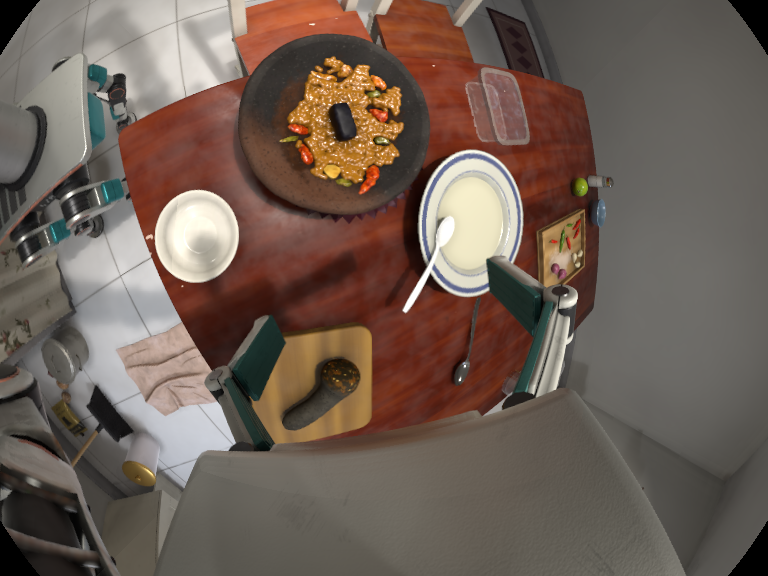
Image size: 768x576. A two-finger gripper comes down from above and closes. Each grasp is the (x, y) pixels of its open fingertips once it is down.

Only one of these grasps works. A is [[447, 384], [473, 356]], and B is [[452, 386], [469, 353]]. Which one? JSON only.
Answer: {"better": "B", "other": "slips"}

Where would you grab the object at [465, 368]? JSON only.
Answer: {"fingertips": [[453, 386], [469, 353]]}

